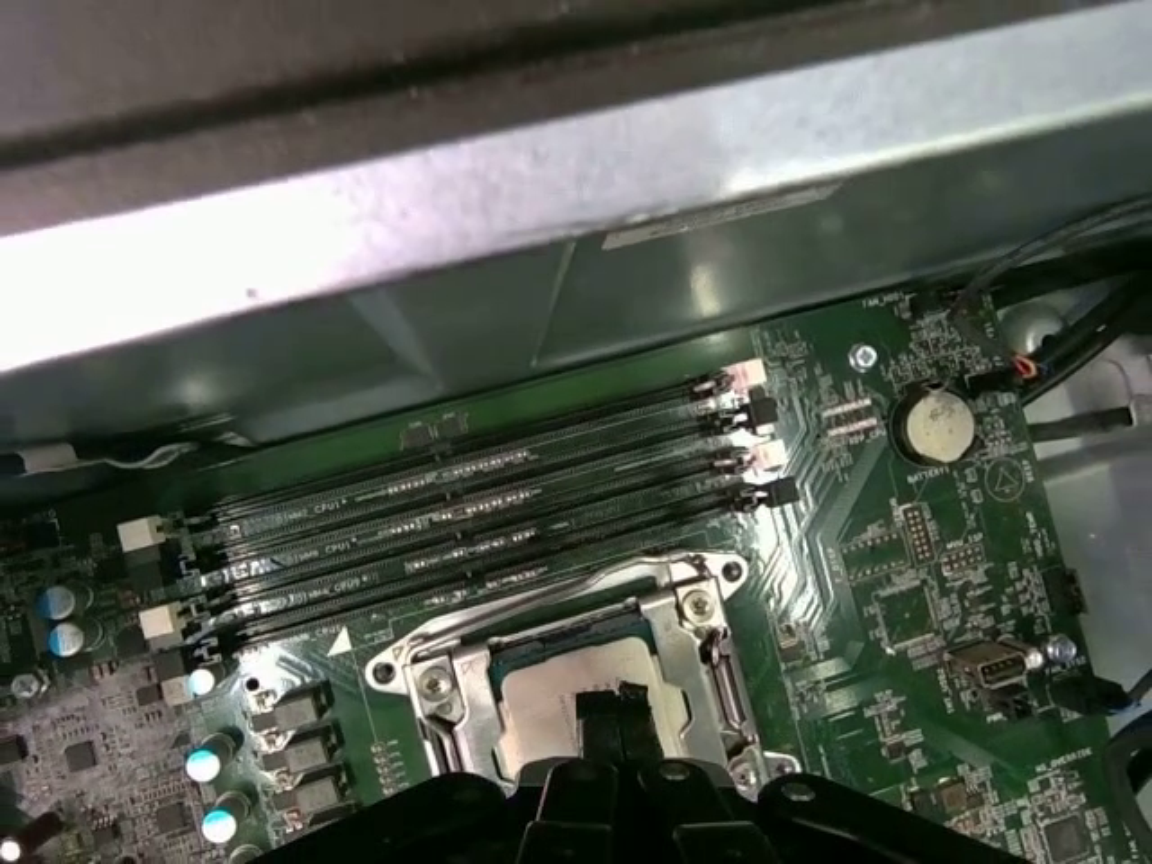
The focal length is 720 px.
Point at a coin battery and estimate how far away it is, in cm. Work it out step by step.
Position in the image: (935, 427)
Edges: (893, 427), (976, 427)
Size in pixels = 976 - 893 = 83 px
True size ~ 2.3 cm
Distance = focal length * true size / size in pixels = 720 * 2.3 / 83 = 20.0 cm
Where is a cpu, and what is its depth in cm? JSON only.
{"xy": [537, 708], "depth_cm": 17.8}
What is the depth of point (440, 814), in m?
0.096
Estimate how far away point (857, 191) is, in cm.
9.1
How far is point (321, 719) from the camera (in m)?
0.178
